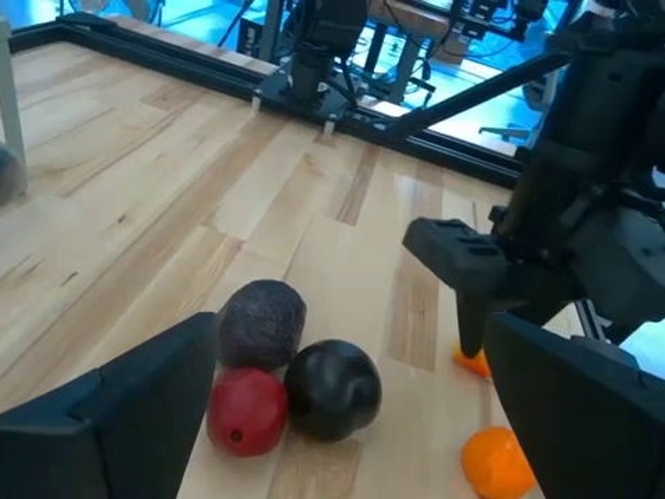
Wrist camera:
- Against the small orange at (x=496, y=466), is the dark fruit at (x=333, y=380) positioned right or left in this shot?
- left
- Compared to the small red fruit at (x=250, y=399), is the small orange at (x=496, y=466) more to the left or to the right in this photo?
- right
- In the camera frame, which vertical direction should the end effector take to avoid the small red fruit at (x=250, y=399): down or up?
- up
- If the goal is to widen the gap to the small orange at (x=496, y=466), should the gripper travel up or down in the image?
- up
- Judging by the image, which way, down or up, should the small orange at (x=496, y=466) go to reach the dark fruit at (x=333, y=380)?
- up
